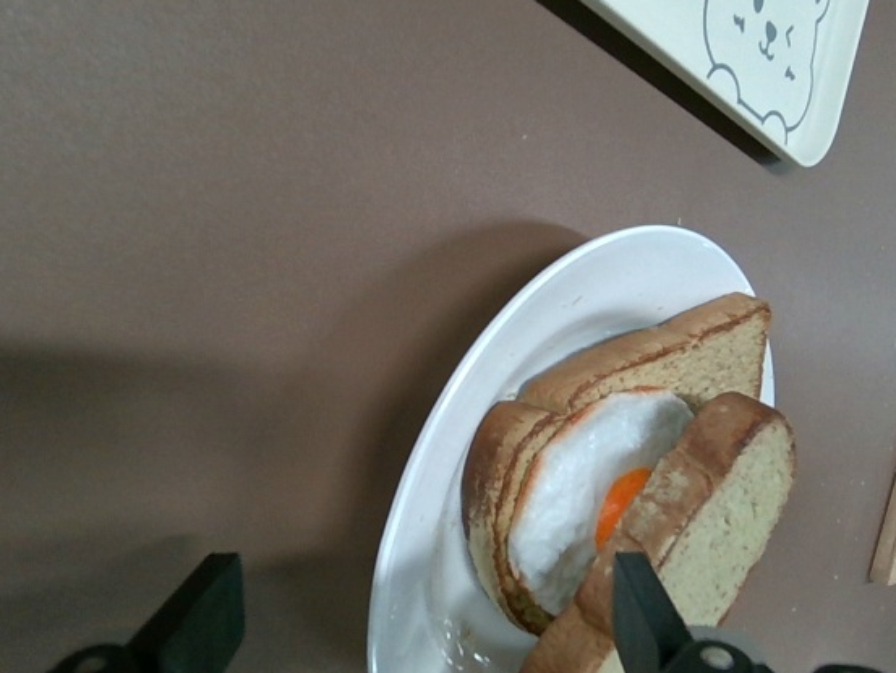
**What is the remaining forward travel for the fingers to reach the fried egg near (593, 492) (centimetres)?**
4.7

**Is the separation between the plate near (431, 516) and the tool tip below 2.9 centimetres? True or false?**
True.

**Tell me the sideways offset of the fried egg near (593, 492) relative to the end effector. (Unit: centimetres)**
5.2 right

